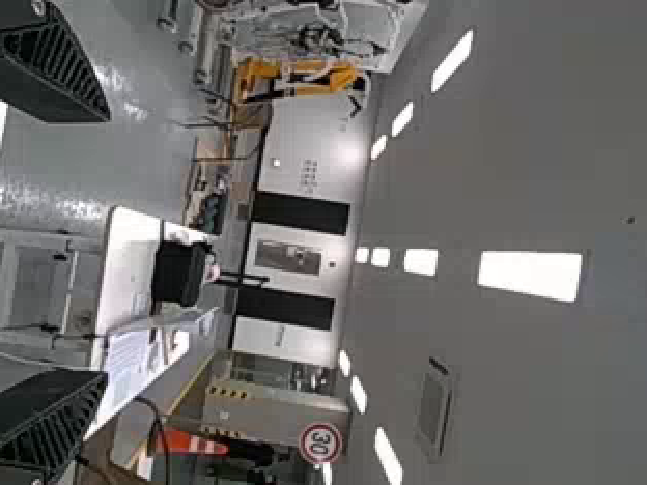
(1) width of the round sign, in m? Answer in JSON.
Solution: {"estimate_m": 0.44}
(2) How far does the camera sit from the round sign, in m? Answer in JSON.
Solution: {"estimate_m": 5.05}
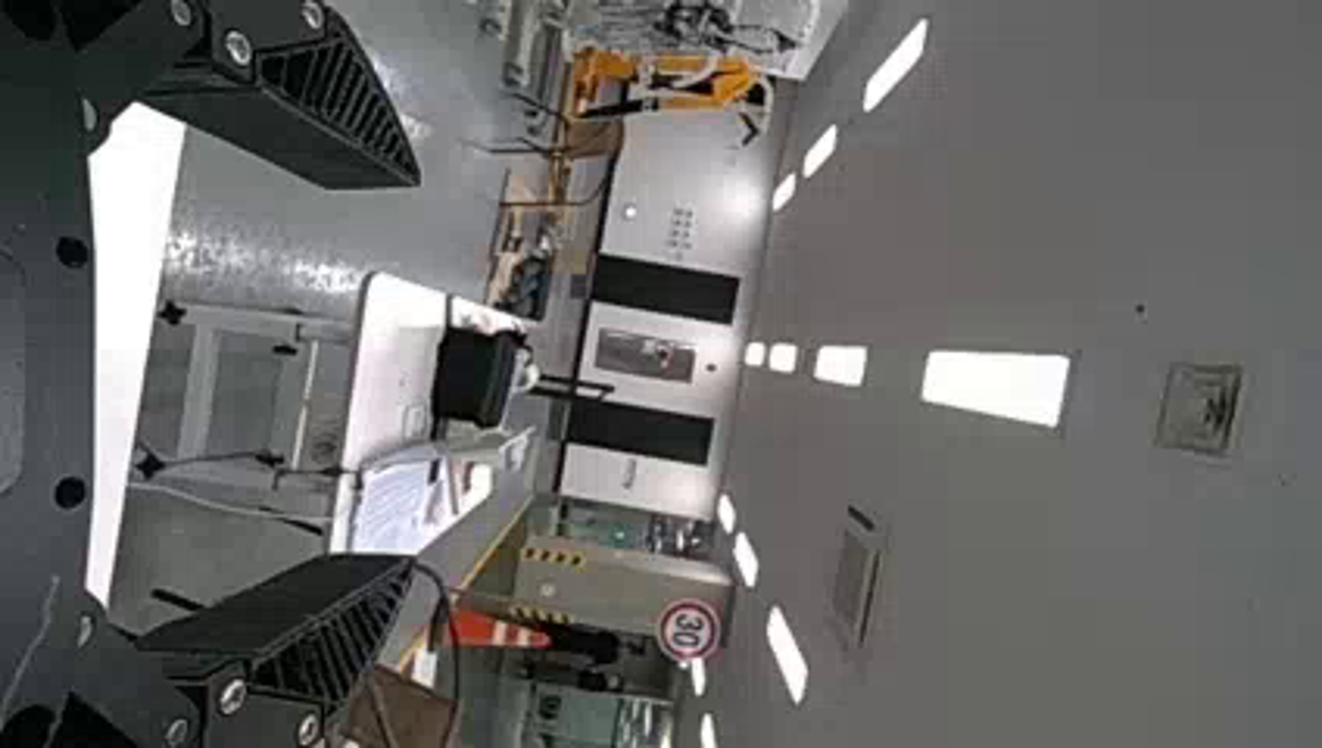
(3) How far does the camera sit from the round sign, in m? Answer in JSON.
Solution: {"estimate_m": 5.15}
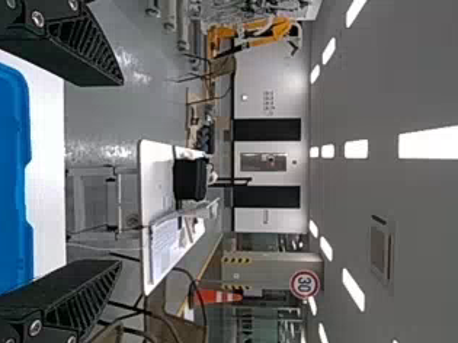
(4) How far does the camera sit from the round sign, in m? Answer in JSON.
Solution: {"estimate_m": 5.12}
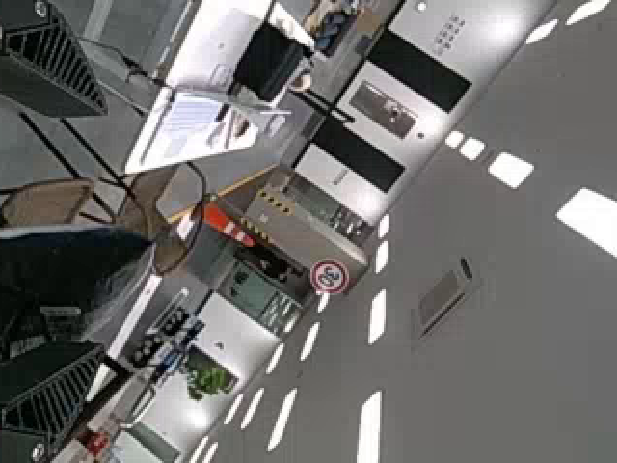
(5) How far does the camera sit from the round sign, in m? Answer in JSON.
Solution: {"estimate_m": 5.28}
